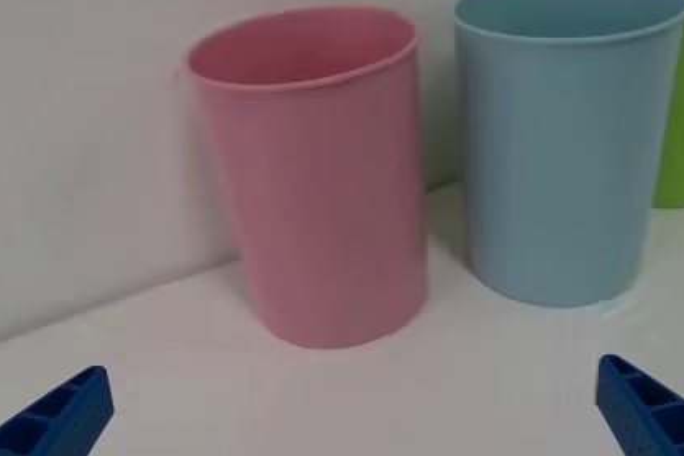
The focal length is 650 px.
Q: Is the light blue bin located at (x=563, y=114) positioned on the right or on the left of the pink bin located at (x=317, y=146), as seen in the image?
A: right
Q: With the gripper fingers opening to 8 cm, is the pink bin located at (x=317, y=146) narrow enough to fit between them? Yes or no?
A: no
